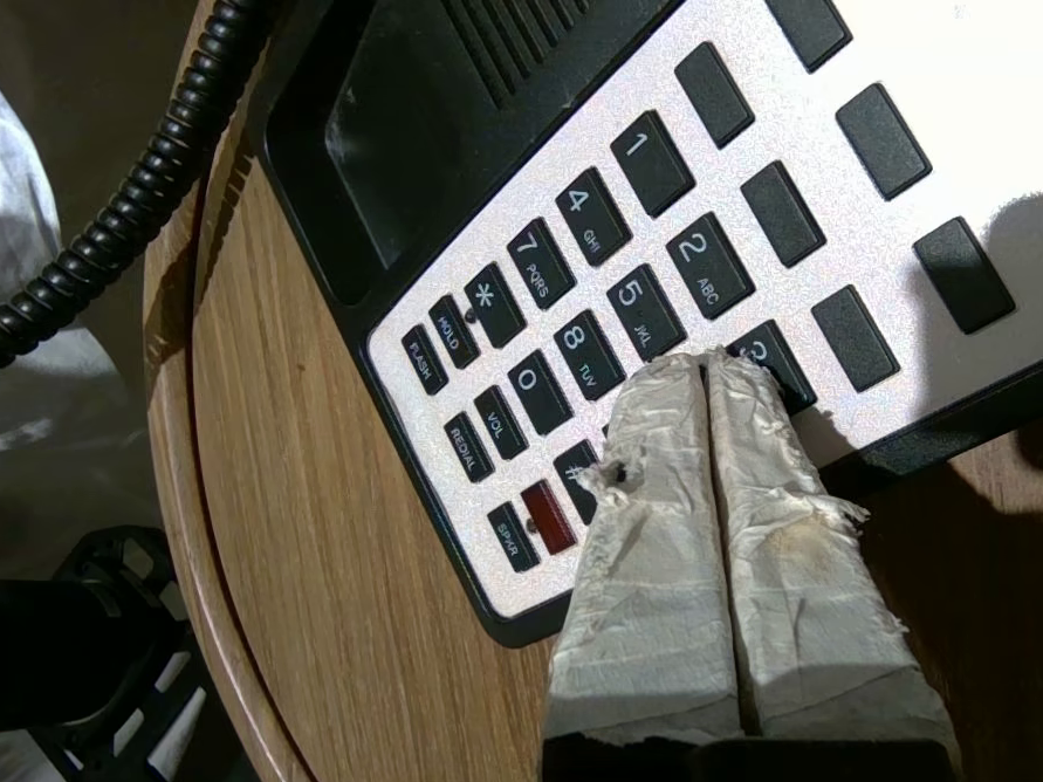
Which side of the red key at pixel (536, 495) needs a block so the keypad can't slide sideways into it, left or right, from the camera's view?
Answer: right
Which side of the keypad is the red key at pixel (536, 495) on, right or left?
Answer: left
